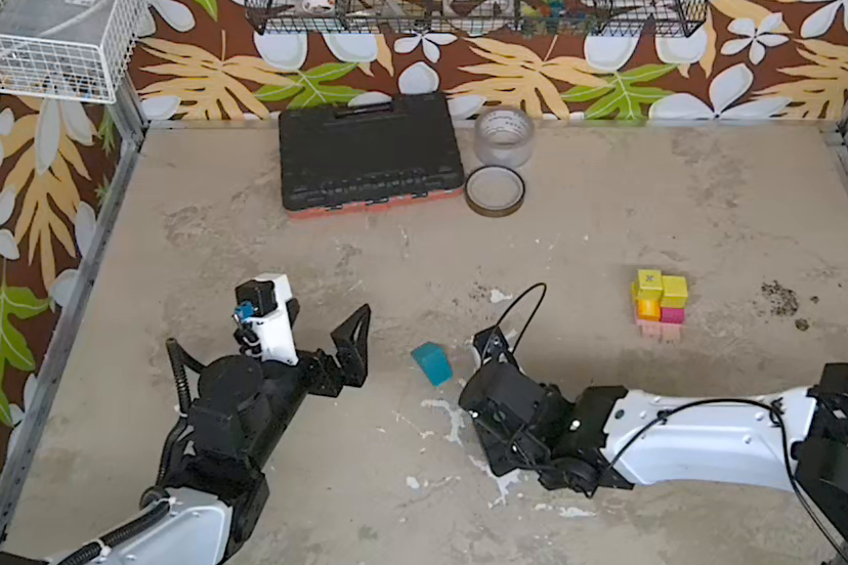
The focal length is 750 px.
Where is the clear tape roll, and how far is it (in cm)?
(504, 135), 121.2 cm
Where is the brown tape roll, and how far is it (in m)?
(496, 190), 1.142 m
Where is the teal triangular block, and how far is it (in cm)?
(434, 361), 96.0 cm
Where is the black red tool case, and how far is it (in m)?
(349, 157), 1.130 m
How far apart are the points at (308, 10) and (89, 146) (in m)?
0.435
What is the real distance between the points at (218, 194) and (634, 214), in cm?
62.9
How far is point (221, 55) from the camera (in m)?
1.162
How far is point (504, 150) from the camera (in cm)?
116.7
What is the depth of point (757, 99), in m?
1.236
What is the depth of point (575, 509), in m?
0.850
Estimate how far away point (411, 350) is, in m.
0.971
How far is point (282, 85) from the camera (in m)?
1.211
